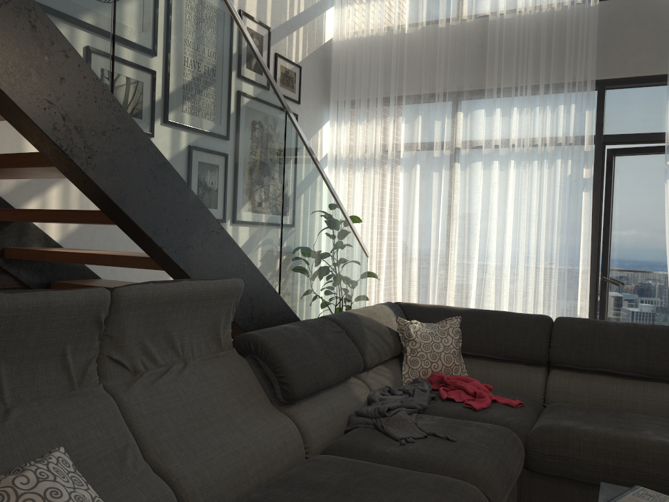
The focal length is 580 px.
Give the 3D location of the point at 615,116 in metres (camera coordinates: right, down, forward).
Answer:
(2.26, -1.08, 4.65)

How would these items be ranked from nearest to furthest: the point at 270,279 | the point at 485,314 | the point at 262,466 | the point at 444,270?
1. the point at 262,466
2. the point at 270,279
3. the point at 485,314
4. the point at 444,270

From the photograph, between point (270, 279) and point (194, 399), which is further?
point (270, 279)

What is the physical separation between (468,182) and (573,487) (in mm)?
3066

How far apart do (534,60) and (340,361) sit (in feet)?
11.0

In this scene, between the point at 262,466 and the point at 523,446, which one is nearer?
the point at 262,466

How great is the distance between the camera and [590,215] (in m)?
4.47

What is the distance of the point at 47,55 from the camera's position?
1606 millimetres

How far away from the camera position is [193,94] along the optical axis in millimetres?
2207

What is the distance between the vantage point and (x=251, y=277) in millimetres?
2520

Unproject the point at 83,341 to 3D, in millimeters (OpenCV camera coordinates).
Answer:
(-703, 253, 1621)

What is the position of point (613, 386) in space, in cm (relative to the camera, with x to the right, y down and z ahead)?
(138, 67, 287)

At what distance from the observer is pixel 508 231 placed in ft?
16.0

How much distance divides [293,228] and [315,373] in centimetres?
85

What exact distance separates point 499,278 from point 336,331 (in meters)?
2.48

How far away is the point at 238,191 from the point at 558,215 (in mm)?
3020

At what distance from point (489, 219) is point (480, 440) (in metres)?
2.95

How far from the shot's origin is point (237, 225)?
97.9 inches

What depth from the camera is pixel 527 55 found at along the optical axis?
188 inches

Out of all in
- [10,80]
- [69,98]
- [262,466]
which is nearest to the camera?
[10,80]

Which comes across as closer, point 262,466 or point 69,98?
point 69,98

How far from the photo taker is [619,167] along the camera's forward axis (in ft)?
15.7

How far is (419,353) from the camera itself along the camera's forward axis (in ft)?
10.1
